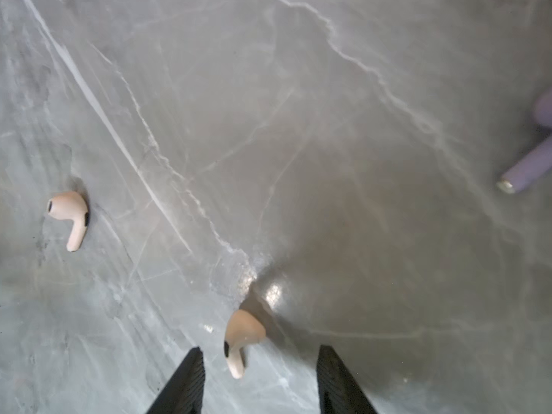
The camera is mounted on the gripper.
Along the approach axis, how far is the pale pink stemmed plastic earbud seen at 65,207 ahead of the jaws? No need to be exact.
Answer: 6 cm
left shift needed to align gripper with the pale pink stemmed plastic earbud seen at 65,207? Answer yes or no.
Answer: yes
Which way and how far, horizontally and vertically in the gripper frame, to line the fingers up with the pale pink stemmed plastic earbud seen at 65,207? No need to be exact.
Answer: 10 cm to the left / 3 cm up
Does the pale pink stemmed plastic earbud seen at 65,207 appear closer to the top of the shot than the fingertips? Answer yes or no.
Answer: yes
